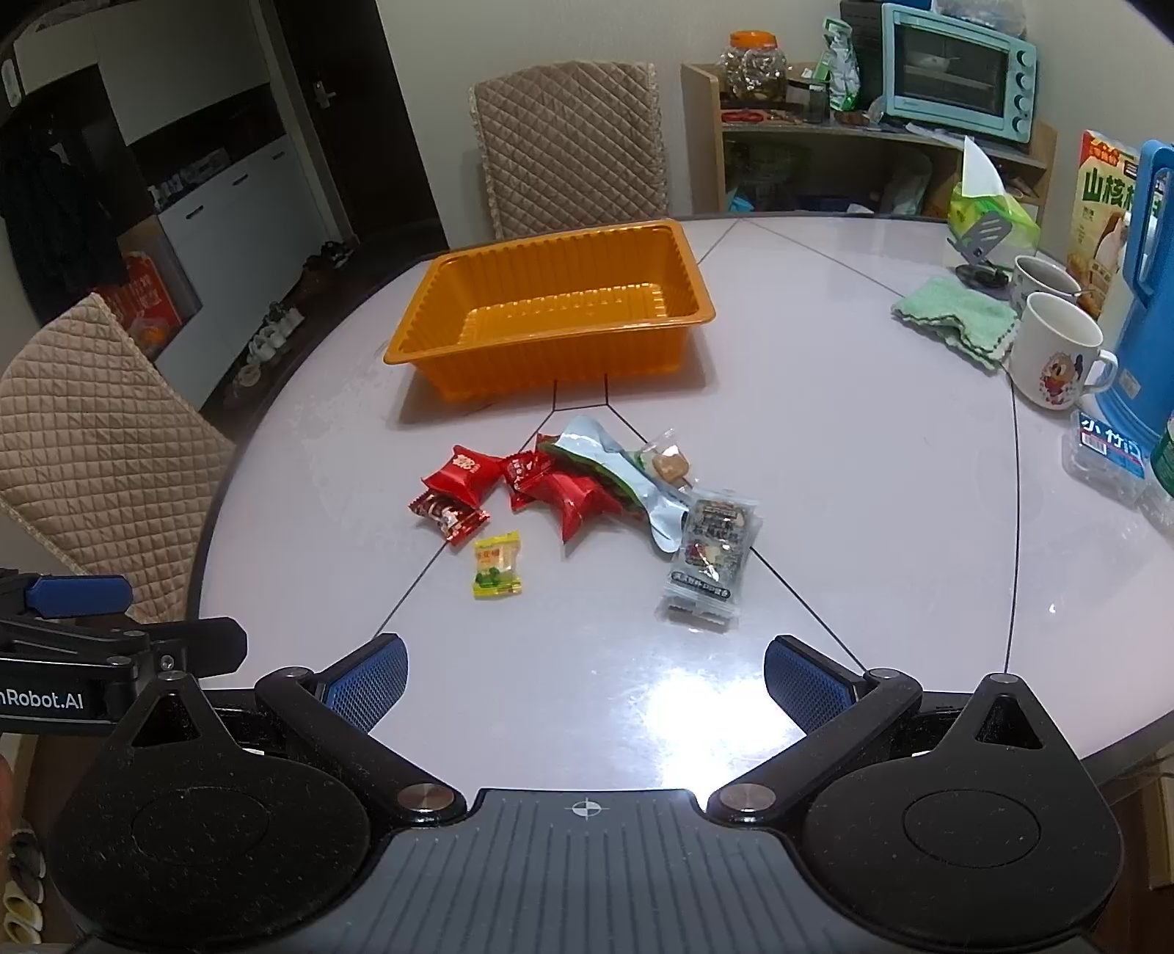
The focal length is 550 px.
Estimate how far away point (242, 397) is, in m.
1.973
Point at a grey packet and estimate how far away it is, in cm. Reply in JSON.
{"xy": [709, 558], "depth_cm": 31.7}
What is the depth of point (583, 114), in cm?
102.6
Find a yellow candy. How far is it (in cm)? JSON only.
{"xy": [497, 563], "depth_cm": 35.1}
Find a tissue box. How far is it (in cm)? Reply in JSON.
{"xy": [987, 210], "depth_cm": 48.6}
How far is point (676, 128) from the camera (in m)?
1.217
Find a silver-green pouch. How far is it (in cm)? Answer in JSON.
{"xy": [617, 470], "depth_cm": 35.4}
